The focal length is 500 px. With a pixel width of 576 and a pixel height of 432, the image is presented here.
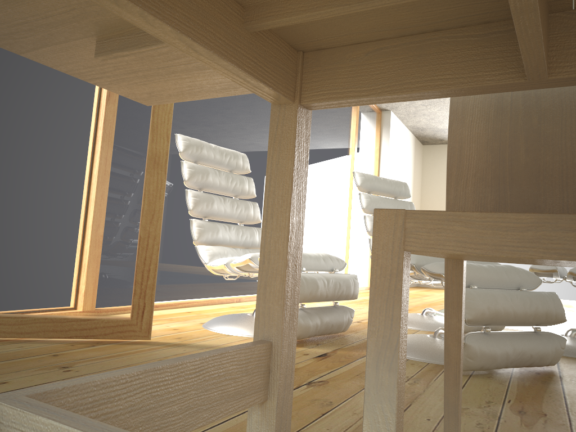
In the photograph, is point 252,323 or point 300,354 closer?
point 300,354

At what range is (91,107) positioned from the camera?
1.92m

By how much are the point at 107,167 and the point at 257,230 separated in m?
1.08

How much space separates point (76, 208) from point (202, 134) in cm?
154

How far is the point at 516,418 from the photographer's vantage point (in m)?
1.28

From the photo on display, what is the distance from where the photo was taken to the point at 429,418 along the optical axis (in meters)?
1.22

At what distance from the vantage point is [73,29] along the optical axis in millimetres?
829

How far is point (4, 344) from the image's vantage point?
5.62ft

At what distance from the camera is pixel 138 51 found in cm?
83

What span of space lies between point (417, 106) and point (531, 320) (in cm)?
510

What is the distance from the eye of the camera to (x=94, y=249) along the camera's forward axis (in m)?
1.88

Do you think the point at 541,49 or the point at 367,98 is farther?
the point at 367,98

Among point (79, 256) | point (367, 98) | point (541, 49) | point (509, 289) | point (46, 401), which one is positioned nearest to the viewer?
point (46, 401)

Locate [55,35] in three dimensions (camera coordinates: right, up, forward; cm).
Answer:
(-40, 28, 86)

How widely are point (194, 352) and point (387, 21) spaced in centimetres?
144

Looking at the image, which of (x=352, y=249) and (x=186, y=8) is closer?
(x=186, y=8)

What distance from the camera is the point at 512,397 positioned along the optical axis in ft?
4.85

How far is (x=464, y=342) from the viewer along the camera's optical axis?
1.70 m

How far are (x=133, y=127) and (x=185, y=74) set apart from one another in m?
1.03

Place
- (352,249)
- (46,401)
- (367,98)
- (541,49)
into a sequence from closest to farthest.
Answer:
(46,401)
(541,49)
(367,98)
(352,249)

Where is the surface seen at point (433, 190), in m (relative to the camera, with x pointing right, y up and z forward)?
(2.49, 0.18, 8.55)

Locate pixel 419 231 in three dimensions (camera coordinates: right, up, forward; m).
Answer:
(0.16, -0.04, 0.59)

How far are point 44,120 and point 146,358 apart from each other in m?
0.95
